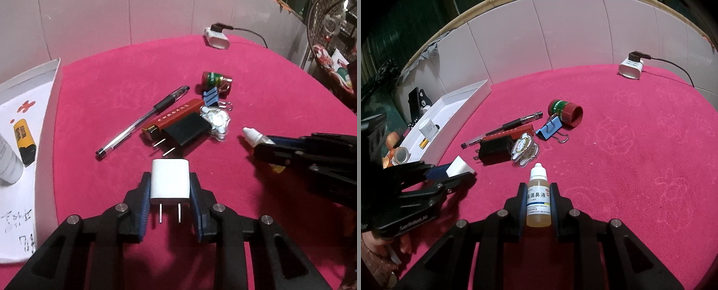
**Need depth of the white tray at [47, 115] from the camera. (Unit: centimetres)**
Close to 12.4 cm.

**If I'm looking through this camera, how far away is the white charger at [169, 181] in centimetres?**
Somewhere near 10.2 cm.

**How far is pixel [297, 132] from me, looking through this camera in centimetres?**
The camera is 18.6 cm from pixel [297, 132].

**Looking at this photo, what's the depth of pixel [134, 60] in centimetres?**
Maybe 26.3 cm.

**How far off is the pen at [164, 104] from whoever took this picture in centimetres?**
Estimated at 18.0 cm.

